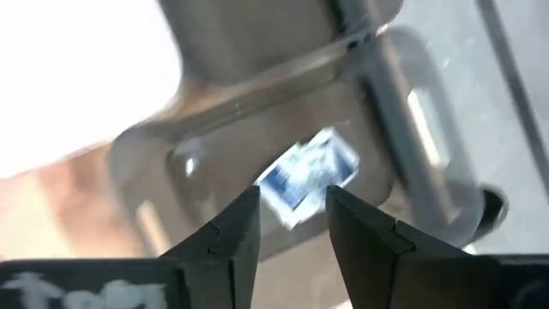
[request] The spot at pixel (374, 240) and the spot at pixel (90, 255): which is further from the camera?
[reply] Checking the spot at pixel (374, 240) against the spot at pixel (90, 255), the farther from the camera turns out to be the spot at pixel (90, 255).
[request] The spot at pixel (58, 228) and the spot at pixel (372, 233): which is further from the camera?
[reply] Checking the spot at pixel (58, 228) against the spot at pixel (372, 233), the farther from the camera turns out to be the spot at pixel (58, 228).
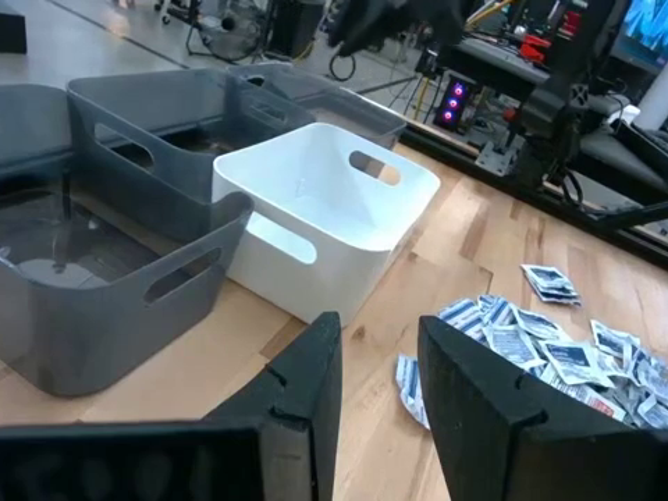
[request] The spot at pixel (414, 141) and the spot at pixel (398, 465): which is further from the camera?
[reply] Checking the spot at pixel (414, 141) against the spot at pixel (398, 465), the farther from the camera turns out to be the spot at pixel (414, 141).
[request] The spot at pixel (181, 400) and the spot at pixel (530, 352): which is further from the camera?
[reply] Checking the spot at pixel (181, 400) against the spot at pixel (530, 352), the farther from the camera turns out to be the spot at pixel (530, 352).
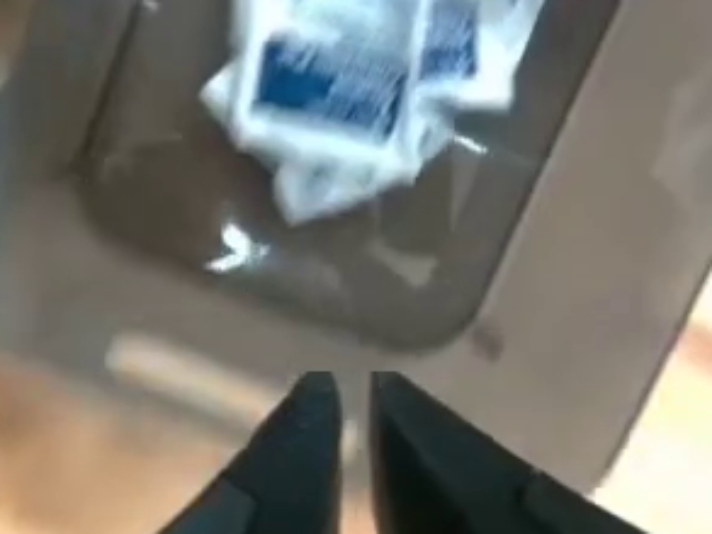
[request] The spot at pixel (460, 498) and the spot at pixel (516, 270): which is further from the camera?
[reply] Checking the spot at pixel (460, 498) against the spot at pixel (516, 270), the farther from the camera turns out to be the spot at pixel (516, 270).
